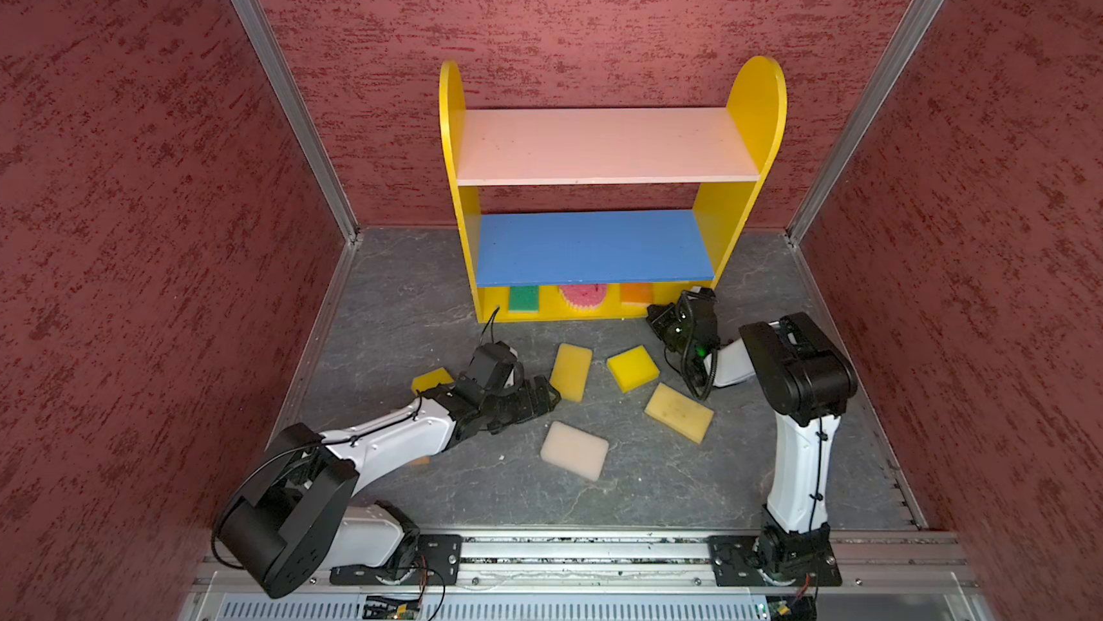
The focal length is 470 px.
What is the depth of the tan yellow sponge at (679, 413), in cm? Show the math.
Edges: (650, 397), (708, 429)
Physical size ≈ 12.3 cm
Size in the image = √((708 - 650)² + (429 - 397)²) = 66 px
Distance from the camera = focal length · physical size / size in the image = 470 · 12.3 / 66 = 87.6 cm
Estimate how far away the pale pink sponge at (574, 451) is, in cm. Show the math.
Edges: (545, 439), (604, 463)
Physical size ≈ 11.5 cm
Size in the image = √((604 - 545)² + (463 - 439)²) = 64 px
Distance from the camera = focal length · physical size / size in the image = 470 · 11.5 / 64 = 84.5 cm
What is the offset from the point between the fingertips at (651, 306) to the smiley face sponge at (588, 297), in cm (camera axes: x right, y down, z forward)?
-14.6, -2.2, -2.7
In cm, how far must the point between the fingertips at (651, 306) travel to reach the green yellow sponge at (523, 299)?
29.3
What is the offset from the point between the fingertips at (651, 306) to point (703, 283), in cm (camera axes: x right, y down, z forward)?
9.5, -5.6, -7.4
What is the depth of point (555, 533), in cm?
79.2
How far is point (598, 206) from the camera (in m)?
1.210
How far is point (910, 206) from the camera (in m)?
0.886
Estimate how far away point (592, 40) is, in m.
0.885
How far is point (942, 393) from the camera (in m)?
0.804
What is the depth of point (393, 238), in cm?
122.6
